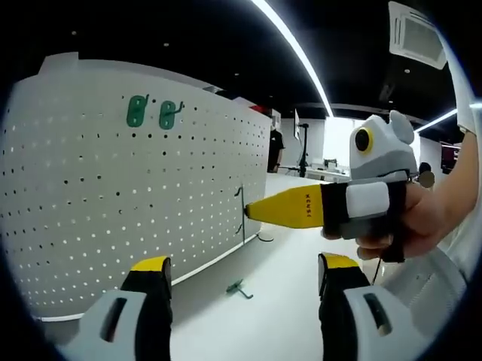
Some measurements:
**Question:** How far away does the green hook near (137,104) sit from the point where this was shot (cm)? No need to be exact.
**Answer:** It's 16 cm away.

